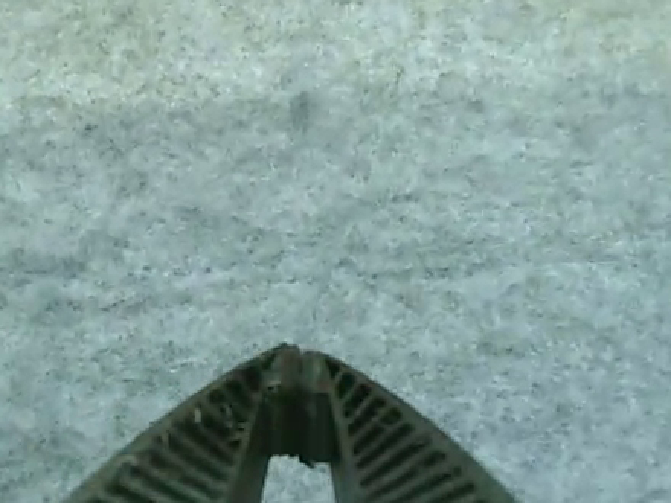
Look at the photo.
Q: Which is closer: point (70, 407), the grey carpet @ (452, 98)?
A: Point (70, 407)
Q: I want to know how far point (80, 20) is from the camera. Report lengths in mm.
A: 204 mm
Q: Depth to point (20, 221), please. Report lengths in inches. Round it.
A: 7 in
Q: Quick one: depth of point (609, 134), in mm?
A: 190 mm
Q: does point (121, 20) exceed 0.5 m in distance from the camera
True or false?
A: False
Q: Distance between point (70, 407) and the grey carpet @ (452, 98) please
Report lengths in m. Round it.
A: 0.13 m
